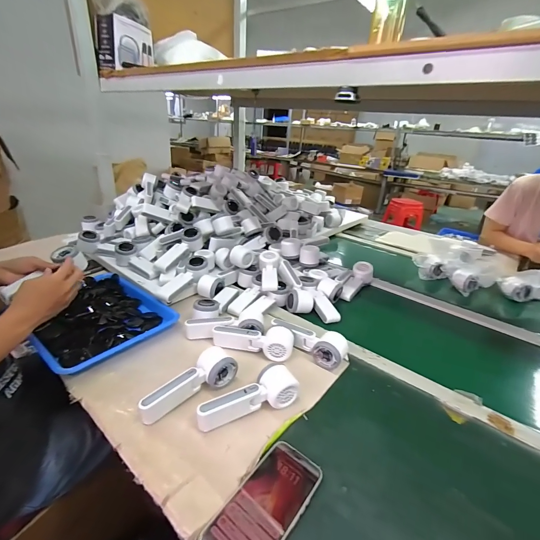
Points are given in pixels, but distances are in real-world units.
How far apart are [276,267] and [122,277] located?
1.415 ft

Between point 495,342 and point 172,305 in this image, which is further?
point 495,342

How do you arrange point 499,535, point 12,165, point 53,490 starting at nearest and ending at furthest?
point 499,535 → point 53,490 → point 12,165

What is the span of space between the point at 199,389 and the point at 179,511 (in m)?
0.18

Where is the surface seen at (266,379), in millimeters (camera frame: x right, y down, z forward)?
(-5, 184, 509)

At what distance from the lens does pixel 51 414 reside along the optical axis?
0.63 metres

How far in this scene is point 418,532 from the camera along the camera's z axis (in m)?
0.36

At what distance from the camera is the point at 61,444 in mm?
593

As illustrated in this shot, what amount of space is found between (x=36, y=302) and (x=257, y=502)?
1.660ft

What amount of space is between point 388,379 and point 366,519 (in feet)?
0.82

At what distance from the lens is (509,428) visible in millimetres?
499

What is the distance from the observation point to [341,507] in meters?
0.38

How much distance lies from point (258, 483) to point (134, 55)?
1.31m

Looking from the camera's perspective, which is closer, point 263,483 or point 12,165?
point 263,483

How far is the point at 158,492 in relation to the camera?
39.2cm

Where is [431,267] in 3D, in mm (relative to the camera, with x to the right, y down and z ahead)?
(534, -7, 1004)

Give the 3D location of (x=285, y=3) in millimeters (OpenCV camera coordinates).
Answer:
(82, -1400, 1598)

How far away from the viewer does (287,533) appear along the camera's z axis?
35.3cm

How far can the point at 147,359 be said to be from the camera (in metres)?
0.61

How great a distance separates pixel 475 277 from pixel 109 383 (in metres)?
1.01

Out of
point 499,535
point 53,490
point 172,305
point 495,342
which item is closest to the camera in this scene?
point 499,535

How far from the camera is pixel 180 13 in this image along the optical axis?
51.93 inches
